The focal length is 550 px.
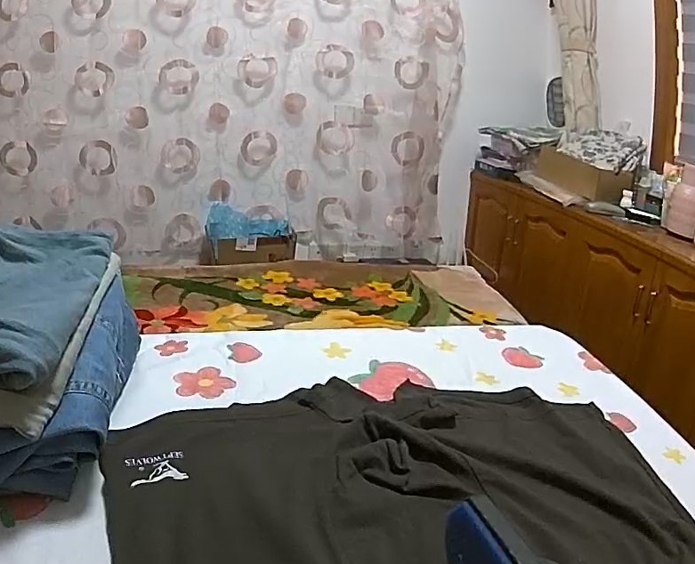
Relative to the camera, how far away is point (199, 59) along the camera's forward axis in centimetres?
192.0

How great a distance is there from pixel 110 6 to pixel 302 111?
2.789 feet

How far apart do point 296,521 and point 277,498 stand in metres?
0.024

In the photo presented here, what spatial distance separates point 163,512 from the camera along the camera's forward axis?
297mm

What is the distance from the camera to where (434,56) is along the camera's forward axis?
7.168ft

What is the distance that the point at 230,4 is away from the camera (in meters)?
1.892

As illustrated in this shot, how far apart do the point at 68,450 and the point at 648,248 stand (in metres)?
1.576

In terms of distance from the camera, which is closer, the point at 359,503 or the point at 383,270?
the point at 359,503

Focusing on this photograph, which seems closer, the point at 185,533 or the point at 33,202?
the point at 185,533

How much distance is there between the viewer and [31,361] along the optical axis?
0.258 meters

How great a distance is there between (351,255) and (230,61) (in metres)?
0.920

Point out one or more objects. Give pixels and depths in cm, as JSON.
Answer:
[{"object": "black pants", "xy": [370, 547], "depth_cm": 29.8}, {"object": "curtain", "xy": [174, 84], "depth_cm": 191.9}]

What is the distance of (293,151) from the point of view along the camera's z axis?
2.127 metres

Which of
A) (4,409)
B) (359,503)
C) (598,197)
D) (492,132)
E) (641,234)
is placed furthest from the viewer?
(492,132)

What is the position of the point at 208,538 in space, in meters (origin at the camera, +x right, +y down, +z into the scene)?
(-0.076, 0.149, 0.285)

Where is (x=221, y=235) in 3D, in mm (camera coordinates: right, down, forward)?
(-467, -178, 2008)

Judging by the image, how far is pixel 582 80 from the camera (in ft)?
7.053

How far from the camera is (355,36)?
2065mm
